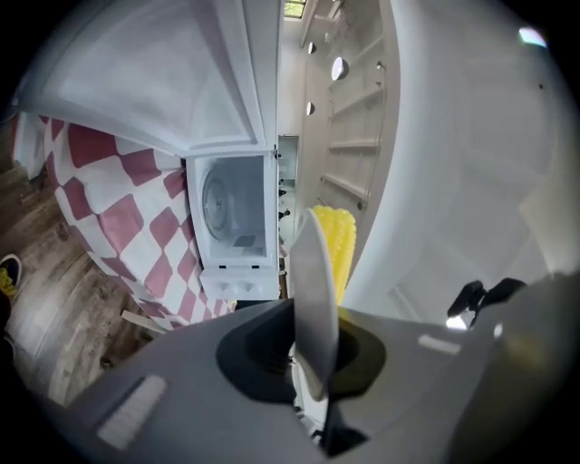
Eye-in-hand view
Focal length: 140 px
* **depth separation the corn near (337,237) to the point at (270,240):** 271 mm
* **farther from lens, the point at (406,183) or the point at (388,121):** the point at (406,183)
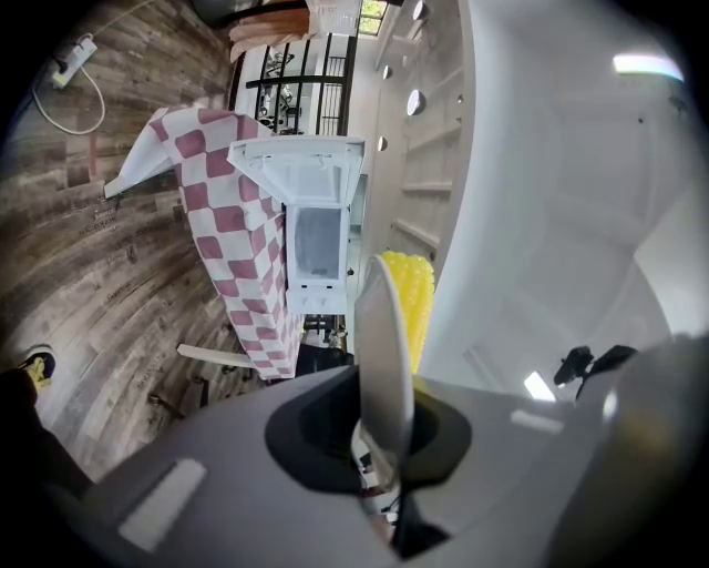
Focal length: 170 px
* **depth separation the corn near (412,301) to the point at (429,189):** 3801 mm
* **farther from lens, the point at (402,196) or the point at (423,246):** the point at (402,196)
